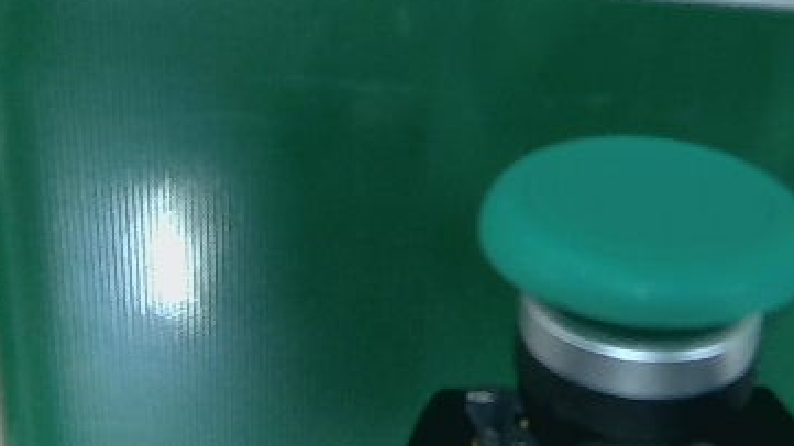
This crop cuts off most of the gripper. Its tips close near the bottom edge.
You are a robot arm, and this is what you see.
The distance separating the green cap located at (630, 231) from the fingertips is 0.053 m.
